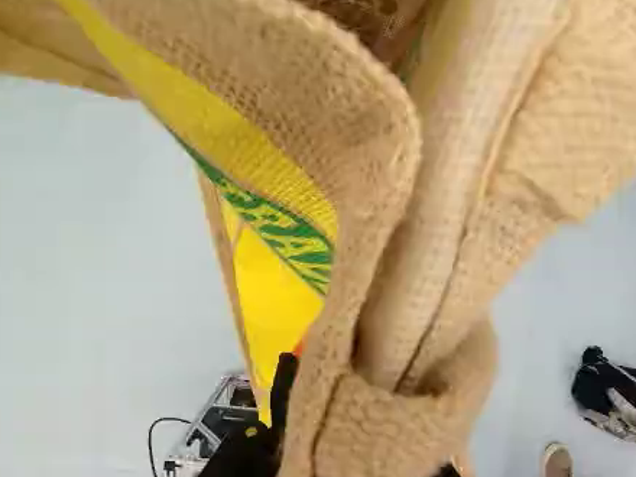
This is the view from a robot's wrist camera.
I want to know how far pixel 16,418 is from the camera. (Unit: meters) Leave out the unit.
1.184
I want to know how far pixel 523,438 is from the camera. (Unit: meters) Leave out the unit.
1.165
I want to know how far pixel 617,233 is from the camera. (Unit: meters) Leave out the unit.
1.175
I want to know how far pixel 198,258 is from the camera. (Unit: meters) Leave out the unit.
1.187
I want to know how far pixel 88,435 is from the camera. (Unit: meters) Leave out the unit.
1.180
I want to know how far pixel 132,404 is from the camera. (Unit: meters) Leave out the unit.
1.181
